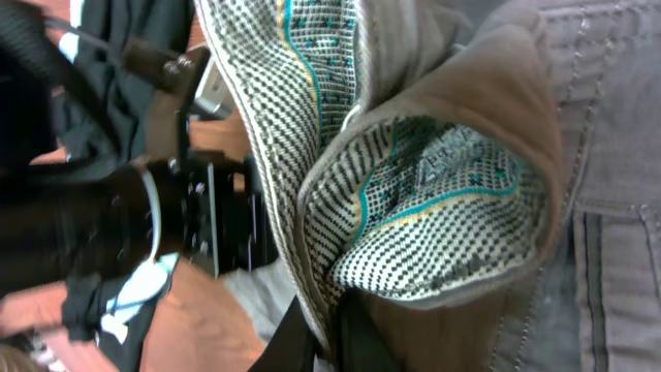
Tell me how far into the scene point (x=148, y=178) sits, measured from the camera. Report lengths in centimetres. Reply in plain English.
It's roughly 17.2 centimeters from the lens.
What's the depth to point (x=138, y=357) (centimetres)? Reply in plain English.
Roughly 44.2 centimeters.
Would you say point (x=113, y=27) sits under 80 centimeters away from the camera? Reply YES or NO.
YES
